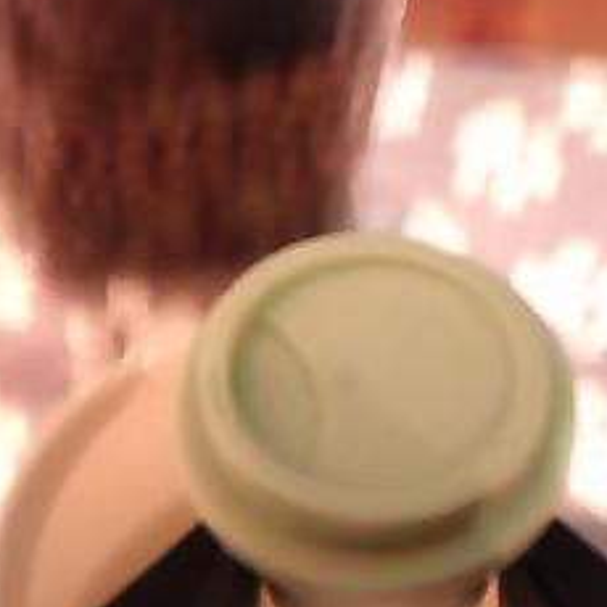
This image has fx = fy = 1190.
(1) Could the gripper sweep through the whole right half of the photo and hit the open pale yellow coffee cup?
(a) yes (b) no
Solution: b
(2) If the gripper always grabs whichever remaining object is closest to the camera, would it grab the round pale green lid earlier than the open pale yellow coffee cup?
(a) no (b) yes
Solution: b
(3) Taking x to grow rightward, would the offset dx = x_object - x_centre for the open pale yellow coffee cup be negative or positive?
(a) negative (b) positive
Solution: a
